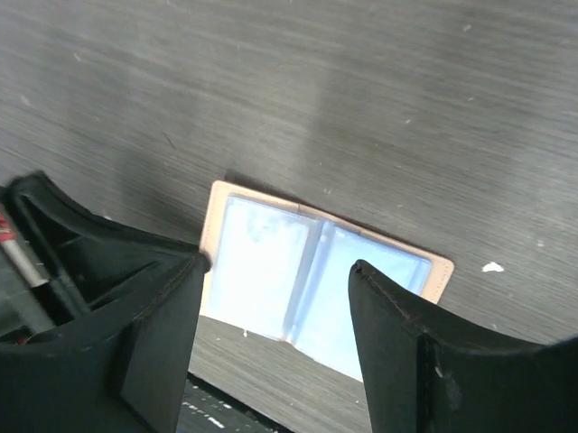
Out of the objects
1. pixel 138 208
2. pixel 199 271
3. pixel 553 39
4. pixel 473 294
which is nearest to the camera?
pixel 199 271

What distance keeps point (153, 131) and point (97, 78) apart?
58 mm

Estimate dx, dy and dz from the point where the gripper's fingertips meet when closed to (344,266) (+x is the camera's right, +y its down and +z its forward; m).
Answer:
(0.042, 0.013, 0.106)

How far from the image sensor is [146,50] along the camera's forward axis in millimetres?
262

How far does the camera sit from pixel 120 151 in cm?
29.2

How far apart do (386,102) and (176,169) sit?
0.494 ft

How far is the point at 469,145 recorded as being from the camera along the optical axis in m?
0.213

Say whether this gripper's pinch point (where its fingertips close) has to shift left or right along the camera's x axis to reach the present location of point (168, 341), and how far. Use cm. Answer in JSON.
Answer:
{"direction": "left", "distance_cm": 2.6}

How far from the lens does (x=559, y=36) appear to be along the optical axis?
0.187m

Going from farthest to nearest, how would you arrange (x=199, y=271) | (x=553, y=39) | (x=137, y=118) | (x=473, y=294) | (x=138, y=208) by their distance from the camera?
(x=138, y=208) → (x=137, y=118) → (x=473, y=294) → (x=553, y=39) → (x=199, y=271)

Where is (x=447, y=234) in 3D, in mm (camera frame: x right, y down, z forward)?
(92, 11, 229)

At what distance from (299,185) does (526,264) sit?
0.454 feet

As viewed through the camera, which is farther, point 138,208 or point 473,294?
point 138,208

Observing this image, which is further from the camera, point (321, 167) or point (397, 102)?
point (321, 167)

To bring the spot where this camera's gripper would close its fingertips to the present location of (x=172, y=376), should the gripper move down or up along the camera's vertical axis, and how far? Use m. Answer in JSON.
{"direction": "down", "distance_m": 0.025}

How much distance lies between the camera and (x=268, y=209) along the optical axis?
26.2cm

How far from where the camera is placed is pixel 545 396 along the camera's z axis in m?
0.045

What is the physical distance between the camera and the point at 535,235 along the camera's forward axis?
0.702 feet

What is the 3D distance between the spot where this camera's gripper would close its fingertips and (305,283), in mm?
123

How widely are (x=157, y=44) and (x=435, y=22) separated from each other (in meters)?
0.173

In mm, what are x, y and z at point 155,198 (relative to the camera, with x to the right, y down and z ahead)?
(-101, -14, 293)

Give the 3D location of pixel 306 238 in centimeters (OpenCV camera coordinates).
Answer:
(1.2, 1.5, 25.9)

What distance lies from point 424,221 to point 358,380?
0.127m

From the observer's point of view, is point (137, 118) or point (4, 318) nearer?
point (4, 318)

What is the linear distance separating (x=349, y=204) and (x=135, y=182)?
0.163 meters

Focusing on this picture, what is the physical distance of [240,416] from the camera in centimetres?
32.4

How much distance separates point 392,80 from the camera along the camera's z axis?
0.711 feet
